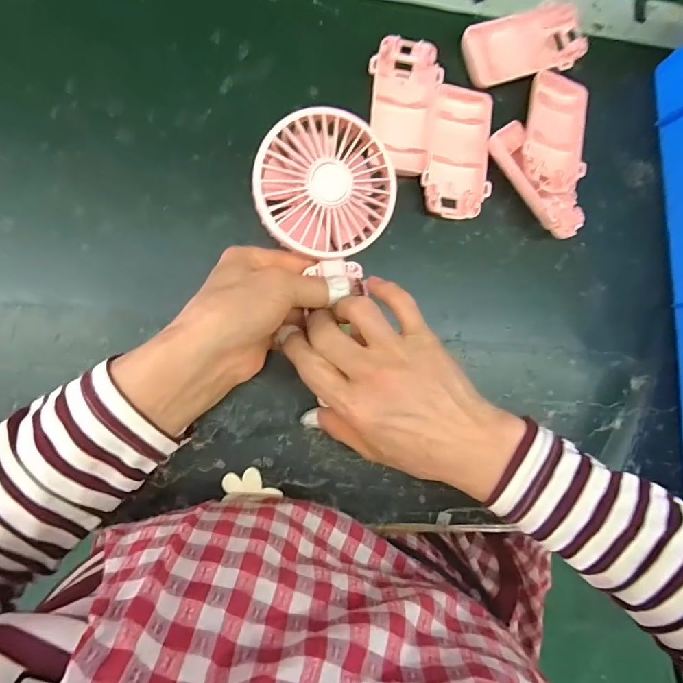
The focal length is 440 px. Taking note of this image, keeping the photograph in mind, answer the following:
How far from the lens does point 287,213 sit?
265 millimetres

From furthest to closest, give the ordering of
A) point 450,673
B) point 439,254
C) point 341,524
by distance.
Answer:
point 439,254
point 341,524
point 450,673

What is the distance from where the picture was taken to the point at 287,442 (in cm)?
31.4

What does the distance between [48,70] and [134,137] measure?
66 millimetres

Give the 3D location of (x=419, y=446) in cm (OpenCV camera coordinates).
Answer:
(4.4, 5.9, 24.8)

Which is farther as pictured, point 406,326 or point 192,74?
point 192,74

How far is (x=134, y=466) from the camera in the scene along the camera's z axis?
24.5cm

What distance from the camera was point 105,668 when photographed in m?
0.14

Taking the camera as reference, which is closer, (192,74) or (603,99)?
(192,74)

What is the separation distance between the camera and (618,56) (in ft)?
1.16

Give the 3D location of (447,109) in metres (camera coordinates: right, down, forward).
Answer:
(0.080, -0.174, 0.328)

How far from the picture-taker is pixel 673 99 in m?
0.34

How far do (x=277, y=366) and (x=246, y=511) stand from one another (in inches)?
4.23

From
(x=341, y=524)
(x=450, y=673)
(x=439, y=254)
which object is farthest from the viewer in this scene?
(x=439, y=254)

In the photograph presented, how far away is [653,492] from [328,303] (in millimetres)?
211

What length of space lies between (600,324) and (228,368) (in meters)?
0.29

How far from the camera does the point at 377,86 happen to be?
1.035 feet

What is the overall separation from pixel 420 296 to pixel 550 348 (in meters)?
0.11

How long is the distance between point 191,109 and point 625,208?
1.133 feet

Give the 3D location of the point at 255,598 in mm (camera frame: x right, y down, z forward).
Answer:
(-37, 110, 186)

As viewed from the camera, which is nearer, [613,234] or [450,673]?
[450,673]

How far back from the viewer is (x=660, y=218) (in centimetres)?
36.2

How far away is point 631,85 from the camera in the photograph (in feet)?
1.17
